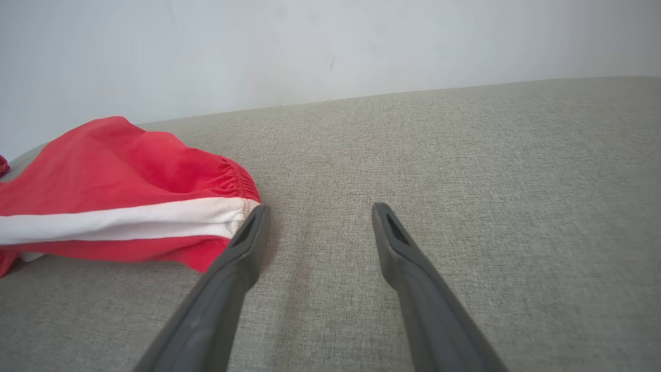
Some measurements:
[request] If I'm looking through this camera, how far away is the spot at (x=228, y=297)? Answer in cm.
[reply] 6.6 centimeters
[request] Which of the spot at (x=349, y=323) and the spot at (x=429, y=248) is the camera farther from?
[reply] The spot at (x=429, y=248)
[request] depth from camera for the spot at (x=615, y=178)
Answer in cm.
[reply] 15.1 centimeters
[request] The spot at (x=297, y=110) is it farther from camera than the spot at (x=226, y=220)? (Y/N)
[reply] Y
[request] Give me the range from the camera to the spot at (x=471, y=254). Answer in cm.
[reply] 12.8 centimeters
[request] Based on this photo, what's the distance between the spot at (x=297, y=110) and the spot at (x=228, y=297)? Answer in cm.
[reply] 26.0 centimeters
